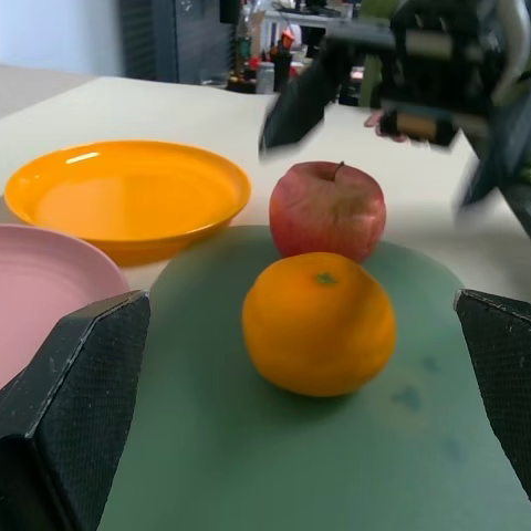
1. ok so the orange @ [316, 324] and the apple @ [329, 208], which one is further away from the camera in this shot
The more distant is the apple.
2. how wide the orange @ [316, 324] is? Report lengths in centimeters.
Maybe 7.1 cm.
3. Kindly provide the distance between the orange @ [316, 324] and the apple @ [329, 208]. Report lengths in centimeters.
Roughly 9.7 cm.
